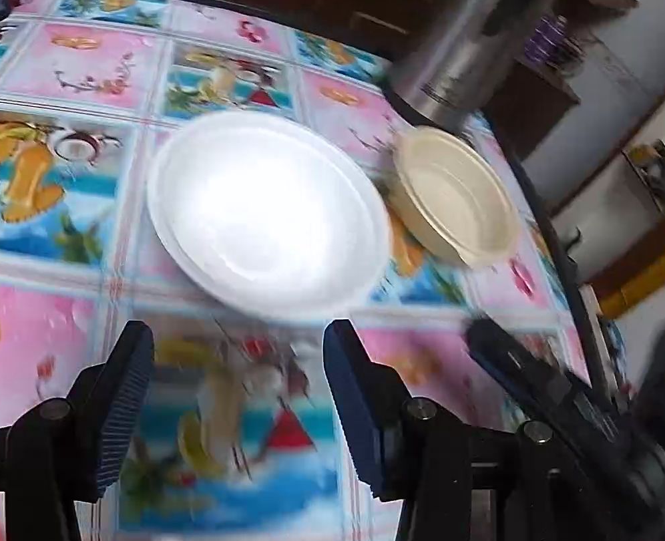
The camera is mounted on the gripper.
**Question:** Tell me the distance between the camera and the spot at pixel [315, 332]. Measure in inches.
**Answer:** 10.4

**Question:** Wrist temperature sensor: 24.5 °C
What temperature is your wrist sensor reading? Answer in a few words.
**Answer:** 24.5 °C

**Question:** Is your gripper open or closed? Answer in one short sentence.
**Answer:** My gripper is open.

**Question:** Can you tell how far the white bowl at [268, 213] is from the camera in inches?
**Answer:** 11.1

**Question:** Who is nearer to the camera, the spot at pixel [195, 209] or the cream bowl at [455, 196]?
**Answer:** spot at pixel [195, 209]

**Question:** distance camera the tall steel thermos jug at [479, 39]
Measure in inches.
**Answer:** 14.9

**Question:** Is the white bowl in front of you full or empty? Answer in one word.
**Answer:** Empty

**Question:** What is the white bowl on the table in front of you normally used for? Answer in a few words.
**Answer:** Holding or serving food

